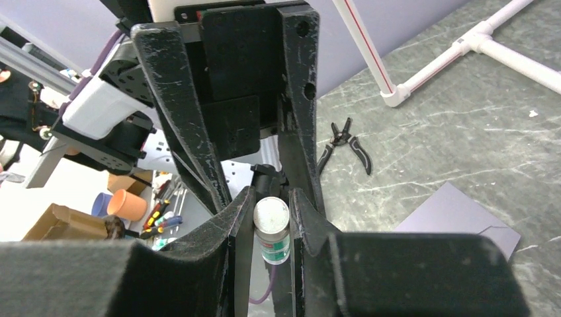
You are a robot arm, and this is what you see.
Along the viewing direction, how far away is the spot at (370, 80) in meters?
0.702

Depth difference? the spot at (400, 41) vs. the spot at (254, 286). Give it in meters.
0.105

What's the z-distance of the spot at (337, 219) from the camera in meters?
0.578

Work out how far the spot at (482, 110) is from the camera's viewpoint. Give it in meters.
0.512

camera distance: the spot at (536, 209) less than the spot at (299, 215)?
no

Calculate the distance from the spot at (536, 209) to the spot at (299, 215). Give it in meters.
0.469

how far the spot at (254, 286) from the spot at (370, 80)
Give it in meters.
0.549

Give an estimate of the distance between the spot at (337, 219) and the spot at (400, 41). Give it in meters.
0.473

